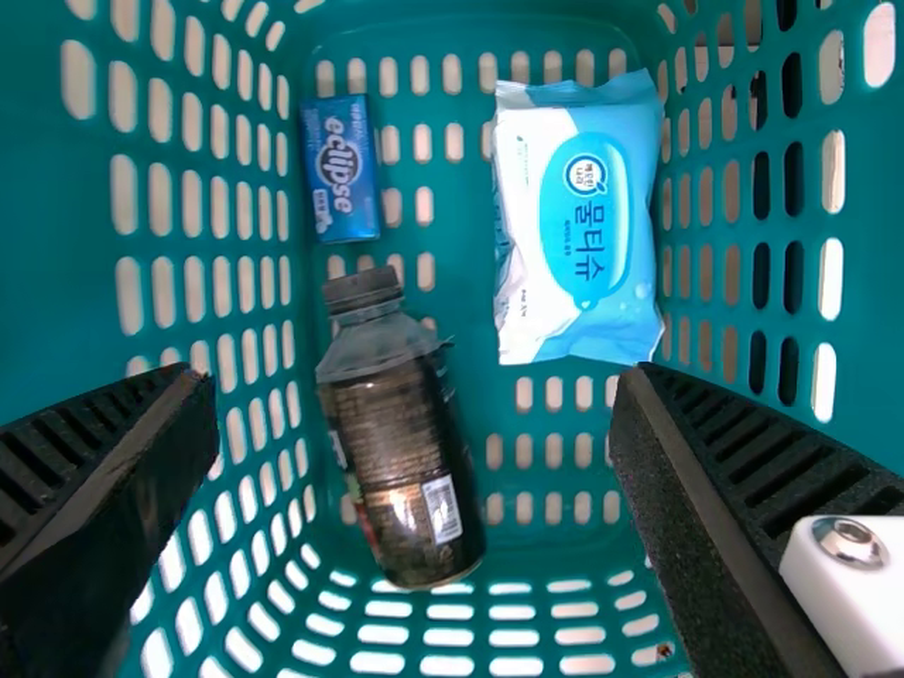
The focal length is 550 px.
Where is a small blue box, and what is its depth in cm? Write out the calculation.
Position in the image: (339, 170)
Edges: (332, 98), (347, 241)
Span in the image = √((347 - 332)² + (241 - 98)²) = 144 px
Actual span ≈ 7.7 cm
Depth = focal length · actual span / span in the image = 550 · 7.7 / 144 = 29.4 cm
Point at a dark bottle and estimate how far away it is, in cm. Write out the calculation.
Position in the image: (403, 438)
Edges: (361, 273), (428, 588)
Span in the image = √((428 - 361)² + (588 - 273)²) = 322 px
Actual span ≈ 16.3 cm
Depth = focal length · actual span / span in the image = 550 · 16.3 / 322 = 27.8 cm
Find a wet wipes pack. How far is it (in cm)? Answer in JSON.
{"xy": [582, 219], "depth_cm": 26.5}
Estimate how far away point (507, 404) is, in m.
0.334
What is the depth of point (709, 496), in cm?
7.8
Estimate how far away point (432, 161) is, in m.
0.317
